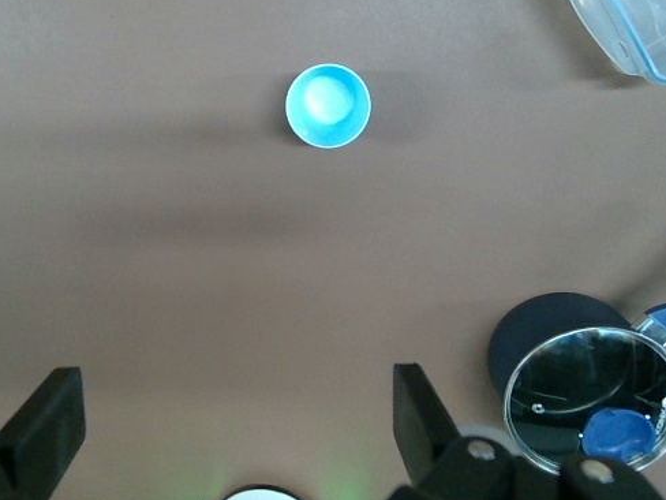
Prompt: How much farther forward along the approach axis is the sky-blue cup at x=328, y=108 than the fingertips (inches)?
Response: Around 15.3 in to go.

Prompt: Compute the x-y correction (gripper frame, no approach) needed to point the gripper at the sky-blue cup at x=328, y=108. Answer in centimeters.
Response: To line the gripper up with the sky-blue cup at x=328, y=108 in its own frame, it should move 6.9 cm to the right and 8.8 cm up.

